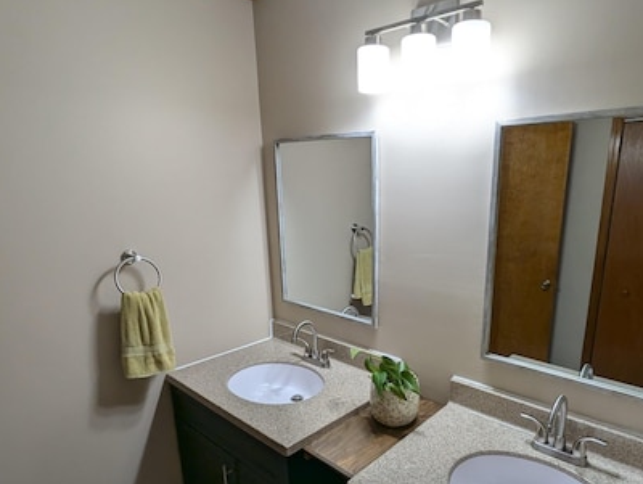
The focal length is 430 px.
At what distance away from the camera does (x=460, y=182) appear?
137cm

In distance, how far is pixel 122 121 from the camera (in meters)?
1.67

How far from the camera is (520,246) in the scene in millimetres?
1239

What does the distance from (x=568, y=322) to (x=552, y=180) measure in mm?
407

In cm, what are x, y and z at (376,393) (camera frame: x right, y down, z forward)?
(18, 49, 133)

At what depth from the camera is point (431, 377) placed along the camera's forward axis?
4.93 ft

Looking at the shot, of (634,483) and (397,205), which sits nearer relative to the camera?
(634,483)

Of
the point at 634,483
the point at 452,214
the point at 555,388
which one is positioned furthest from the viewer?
the point at 452,214

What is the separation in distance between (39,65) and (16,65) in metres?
0.06

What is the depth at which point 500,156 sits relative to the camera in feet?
4.12

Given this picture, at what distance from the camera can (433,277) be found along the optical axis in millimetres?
1470

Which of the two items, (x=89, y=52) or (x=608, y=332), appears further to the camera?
(x=89, y=52)

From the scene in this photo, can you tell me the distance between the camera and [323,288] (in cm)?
190

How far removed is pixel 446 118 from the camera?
54.6 inches

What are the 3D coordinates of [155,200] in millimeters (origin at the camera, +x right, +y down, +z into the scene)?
(-616, -144, 1749)

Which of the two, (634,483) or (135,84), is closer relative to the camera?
(634,483)

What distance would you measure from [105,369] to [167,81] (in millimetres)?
1098

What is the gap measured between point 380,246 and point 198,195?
78 centimetres

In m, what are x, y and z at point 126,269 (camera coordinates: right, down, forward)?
(-0.71, 0.12, 1.69)

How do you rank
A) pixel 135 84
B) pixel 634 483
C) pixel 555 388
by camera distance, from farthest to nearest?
pixel 135 84 → pixel 555 388 → pixel 634 483

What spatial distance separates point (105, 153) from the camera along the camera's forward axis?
163 centimetres

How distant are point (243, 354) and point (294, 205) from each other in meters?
0.72

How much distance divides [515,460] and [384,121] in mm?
1177
